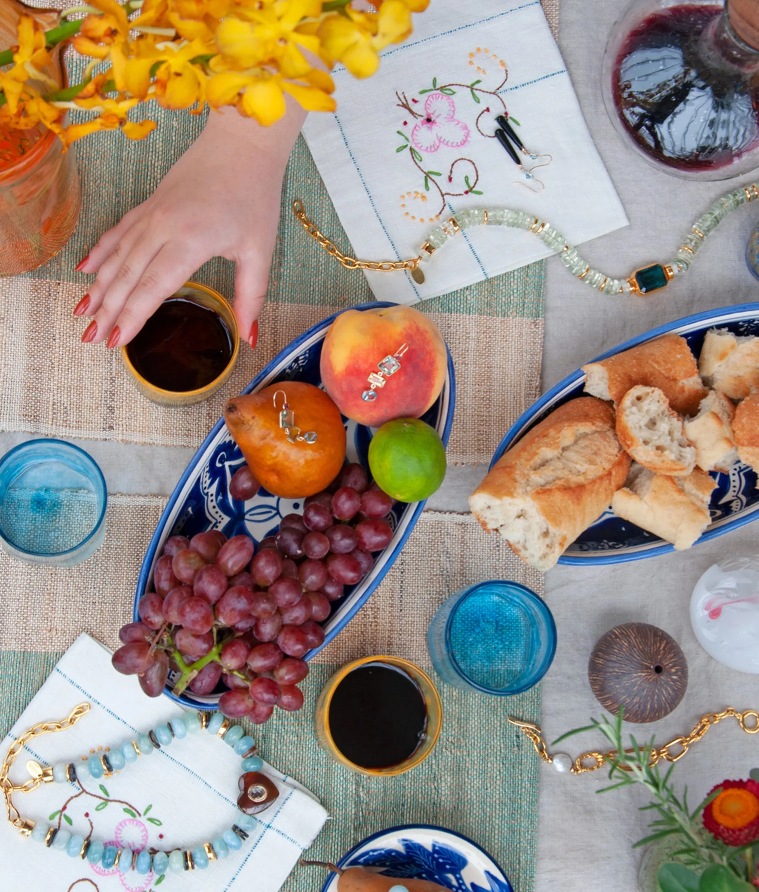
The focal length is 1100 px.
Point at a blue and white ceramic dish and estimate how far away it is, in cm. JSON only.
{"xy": [270, 509], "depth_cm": 75.3}
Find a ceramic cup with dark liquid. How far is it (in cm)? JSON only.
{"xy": [378, 716], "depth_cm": 75.8}
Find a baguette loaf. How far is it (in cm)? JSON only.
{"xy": [553, 481], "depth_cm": 70.7}
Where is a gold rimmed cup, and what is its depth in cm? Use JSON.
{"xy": [428, 702], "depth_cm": 75.9}
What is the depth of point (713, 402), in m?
0.729
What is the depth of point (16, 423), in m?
0.760
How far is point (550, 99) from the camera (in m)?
0.800
